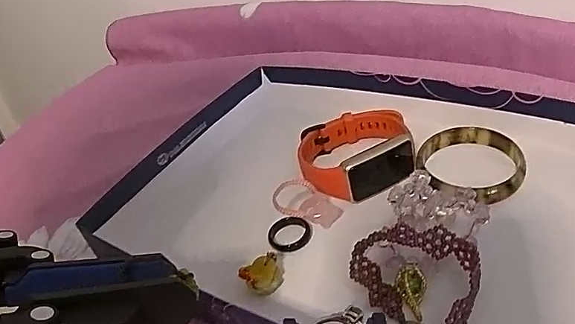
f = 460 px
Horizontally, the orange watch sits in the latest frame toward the right.
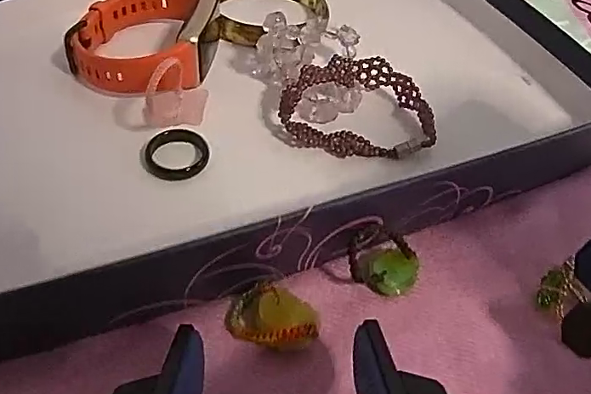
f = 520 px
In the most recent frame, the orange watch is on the left.
